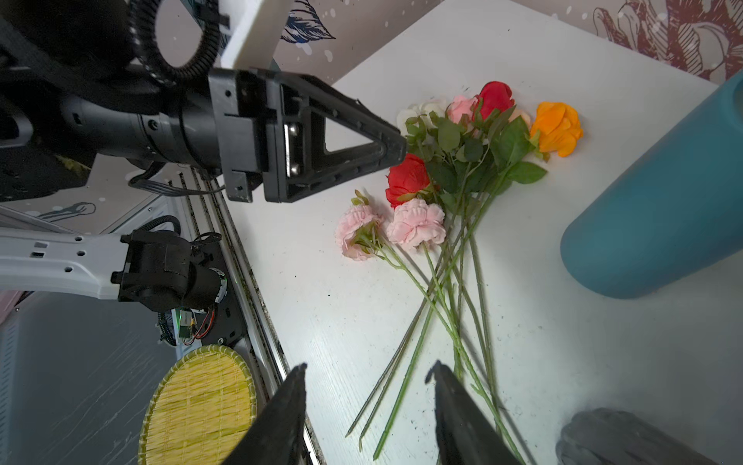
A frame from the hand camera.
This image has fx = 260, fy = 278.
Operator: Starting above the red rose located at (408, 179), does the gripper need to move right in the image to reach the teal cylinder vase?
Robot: yes
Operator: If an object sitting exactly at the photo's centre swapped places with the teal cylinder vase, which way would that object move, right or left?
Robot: right
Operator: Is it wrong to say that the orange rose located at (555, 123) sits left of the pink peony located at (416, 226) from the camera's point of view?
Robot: yes
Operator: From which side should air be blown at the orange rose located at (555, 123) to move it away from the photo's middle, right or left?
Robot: left
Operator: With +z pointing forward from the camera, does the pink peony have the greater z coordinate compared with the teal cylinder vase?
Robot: yes
